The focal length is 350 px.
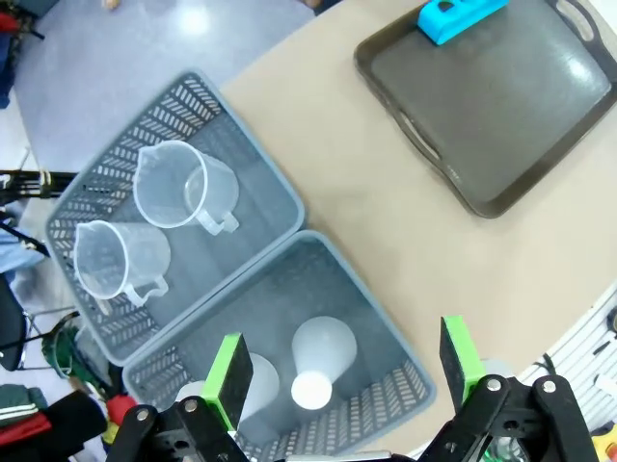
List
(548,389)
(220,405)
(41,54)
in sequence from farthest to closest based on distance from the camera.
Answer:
(41,54), (220,405), (548,389)

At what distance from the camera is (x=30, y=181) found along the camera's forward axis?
2.995 feet

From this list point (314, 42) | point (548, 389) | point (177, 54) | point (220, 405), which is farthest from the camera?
point (177, 54)

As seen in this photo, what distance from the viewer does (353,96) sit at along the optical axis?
0.44 metres

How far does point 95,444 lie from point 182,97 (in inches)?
89.35

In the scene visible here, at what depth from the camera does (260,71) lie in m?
0.46

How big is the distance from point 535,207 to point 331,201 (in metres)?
0.29

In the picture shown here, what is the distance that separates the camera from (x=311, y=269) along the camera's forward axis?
1.486 ft

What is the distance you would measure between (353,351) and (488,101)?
0.38m

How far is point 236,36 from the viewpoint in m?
1.40

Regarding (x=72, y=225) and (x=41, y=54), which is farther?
(x=41, y=54)

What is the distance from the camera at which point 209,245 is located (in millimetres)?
468

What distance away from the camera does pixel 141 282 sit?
1.355ft

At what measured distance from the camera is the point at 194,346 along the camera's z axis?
47.9 centimetres

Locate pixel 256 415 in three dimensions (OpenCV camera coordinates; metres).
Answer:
(-0.081, 0.265, 0.471)

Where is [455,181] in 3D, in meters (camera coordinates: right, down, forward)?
(0.180, -0.069, 0.409)

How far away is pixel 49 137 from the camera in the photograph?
5.165 ft

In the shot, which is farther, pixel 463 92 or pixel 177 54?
pixel 177 54

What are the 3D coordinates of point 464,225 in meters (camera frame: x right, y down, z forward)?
(0.201, -0.015, 0.430)

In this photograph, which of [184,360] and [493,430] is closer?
[493,430]

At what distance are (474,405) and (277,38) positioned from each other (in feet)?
5.26

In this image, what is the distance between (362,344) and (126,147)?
39.3cm

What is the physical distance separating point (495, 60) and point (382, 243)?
0.32 m
